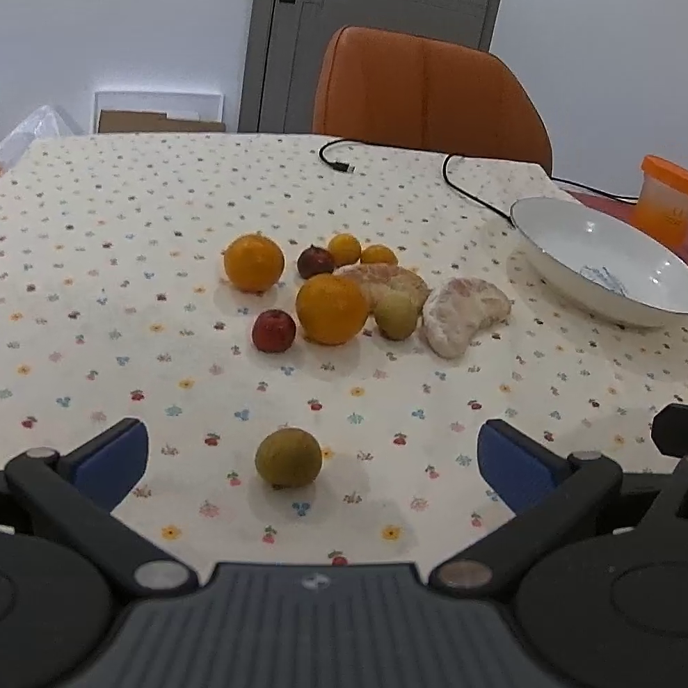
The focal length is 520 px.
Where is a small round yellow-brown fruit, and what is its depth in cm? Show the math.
Location: (286, 460)
Edges: (254, 459), (322, 456)
Span in the image = √((322 - 254)² + (459 - 456)²) = 68 px
Real span ≈ 2.8 cm
Distance from the camera = focal length × real span / span in the image = 520 × 2.8 / 68 = 21.4 cm
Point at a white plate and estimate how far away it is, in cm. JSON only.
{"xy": [611, 268], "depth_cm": 45.4}
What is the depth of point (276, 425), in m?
0.242
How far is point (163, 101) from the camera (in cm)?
163.0
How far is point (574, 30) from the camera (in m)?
1.240
